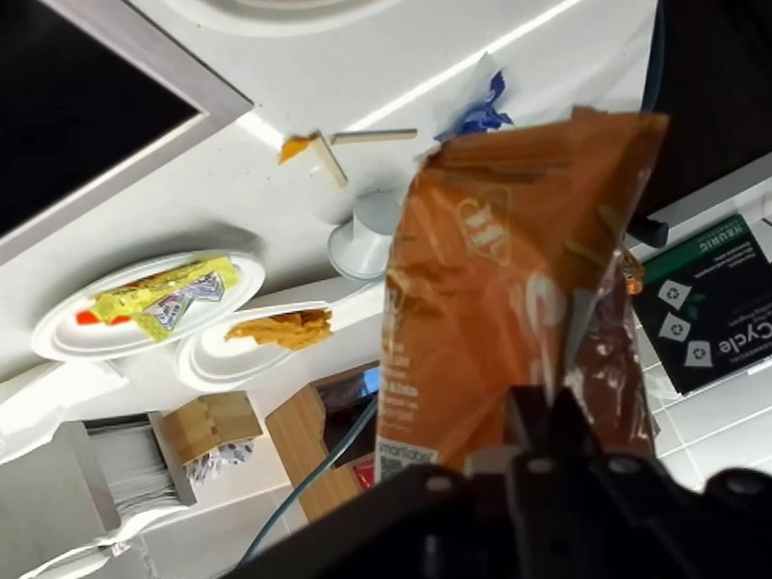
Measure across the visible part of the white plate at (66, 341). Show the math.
Physical span ~ 14.5 cm
Edge pixels: (32, 341), (262, 268)
Apparent span = sqrt((262 - 32)**2 + (341 - 268)**2) = 241 px
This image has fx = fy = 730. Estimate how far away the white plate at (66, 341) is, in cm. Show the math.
Depth = focal length * physical span / apparent span = 730 * 14.5 / 241 = 43.9 cm
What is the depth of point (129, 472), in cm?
76.0
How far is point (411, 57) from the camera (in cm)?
34.6
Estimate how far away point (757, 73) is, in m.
1.13
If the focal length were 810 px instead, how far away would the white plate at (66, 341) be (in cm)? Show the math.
Depth = focal length * physical span / apparent span = 810 * 14.5 / 241 = 48.7 cm
